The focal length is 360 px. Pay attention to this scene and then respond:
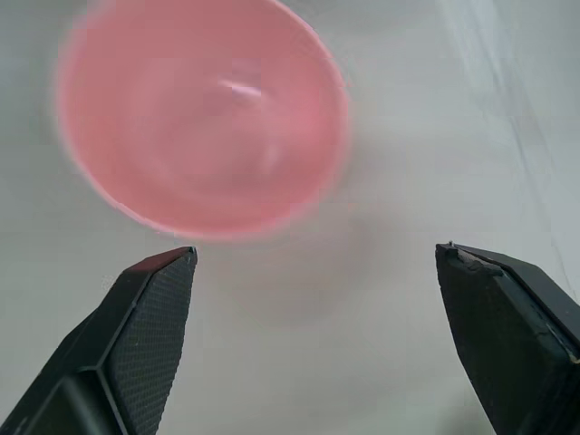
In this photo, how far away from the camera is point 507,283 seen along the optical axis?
0.070 meters

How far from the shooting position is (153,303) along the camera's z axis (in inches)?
2.85

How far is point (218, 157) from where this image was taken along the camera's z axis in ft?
0.715

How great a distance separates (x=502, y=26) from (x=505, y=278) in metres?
0.340

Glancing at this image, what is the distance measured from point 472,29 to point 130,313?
35.5 cm

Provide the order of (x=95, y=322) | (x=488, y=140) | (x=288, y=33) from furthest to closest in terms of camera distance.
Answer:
(x=488, y=140) → (x=288, y=33) → (x=95, y=322)

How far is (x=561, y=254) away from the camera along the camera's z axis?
0.285 meters

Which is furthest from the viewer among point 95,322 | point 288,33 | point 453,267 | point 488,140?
point 488,140

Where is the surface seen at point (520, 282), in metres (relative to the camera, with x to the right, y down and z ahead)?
(0.046, 0.012, 0.070)

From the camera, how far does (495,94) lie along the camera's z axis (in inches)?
11.74

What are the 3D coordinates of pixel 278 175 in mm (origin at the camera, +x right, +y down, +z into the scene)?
(-4, -27, 222)

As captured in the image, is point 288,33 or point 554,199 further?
point 554,199

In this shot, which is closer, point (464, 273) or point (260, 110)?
point (464, 273)

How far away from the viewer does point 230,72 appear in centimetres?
21.3

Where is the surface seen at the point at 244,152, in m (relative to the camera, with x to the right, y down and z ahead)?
(-0.026, -0.041, 0.223)

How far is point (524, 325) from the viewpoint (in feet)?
0.206

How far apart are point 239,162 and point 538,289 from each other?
0.178 metres

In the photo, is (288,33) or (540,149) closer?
(288,33)

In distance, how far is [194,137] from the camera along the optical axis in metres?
0.214

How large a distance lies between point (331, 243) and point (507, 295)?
0.160m

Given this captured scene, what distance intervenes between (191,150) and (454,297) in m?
0.168

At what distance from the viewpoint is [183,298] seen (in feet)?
0.304
